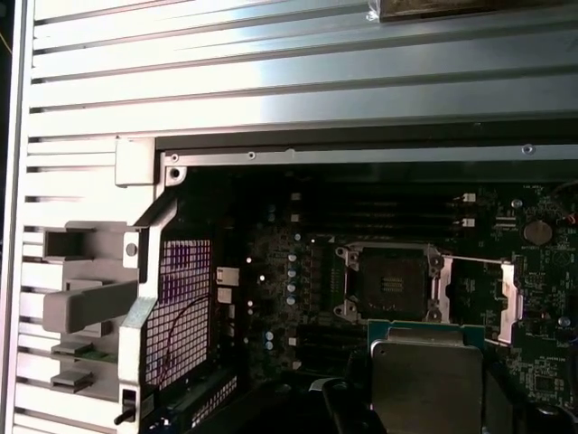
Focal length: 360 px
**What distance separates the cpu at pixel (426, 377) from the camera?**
5.4 in

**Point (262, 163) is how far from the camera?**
7.2 in

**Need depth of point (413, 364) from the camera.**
5.5 in

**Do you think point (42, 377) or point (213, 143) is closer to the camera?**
point (213, 143)

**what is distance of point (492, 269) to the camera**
11.8 in

